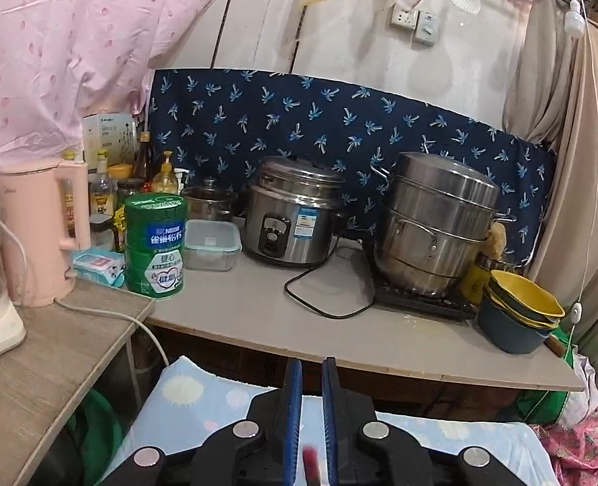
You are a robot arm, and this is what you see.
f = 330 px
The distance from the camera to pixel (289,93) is 0.949 m.
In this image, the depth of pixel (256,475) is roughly 0.058 m.
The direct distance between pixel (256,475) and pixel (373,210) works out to 1.064 m.
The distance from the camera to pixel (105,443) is 0.482 m.
